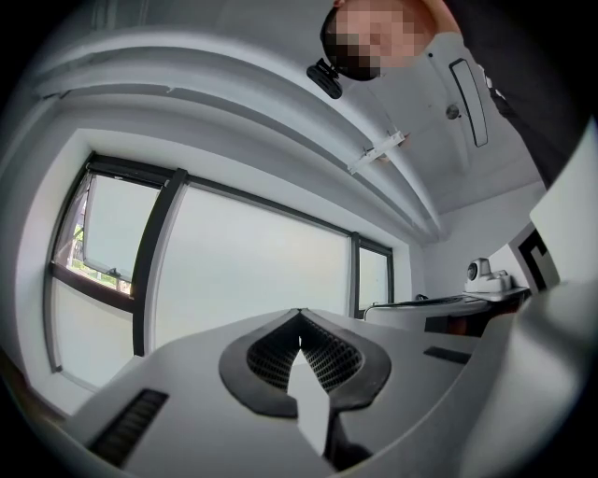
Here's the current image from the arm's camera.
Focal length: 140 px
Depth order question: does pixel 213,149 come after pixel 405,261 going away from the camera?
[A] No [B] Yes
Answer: A
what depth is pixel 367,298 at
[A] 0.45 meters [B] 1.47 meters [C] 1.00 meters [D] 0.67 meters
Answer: B
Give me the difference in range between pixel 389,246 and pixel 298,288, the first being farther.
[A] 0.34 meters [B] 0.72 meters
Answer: B
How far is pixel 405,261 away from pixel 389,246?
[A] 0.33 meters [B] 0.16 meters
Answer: A
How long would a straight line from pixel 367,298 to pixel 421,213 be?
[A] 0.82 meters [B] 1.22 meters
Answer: B
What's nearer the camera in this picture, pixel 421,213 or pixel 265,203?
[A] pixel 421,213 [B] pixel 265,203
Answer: B
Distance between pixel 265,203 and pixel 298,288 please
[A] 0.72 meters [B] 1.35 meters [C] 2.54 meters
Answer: A
